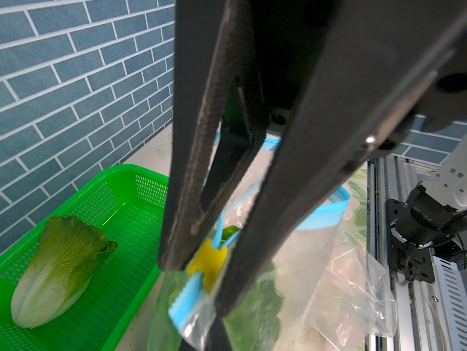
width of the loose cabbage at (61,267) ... 0.103 metres
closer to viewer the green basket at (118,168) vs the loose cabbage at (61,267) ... the loose cabbage
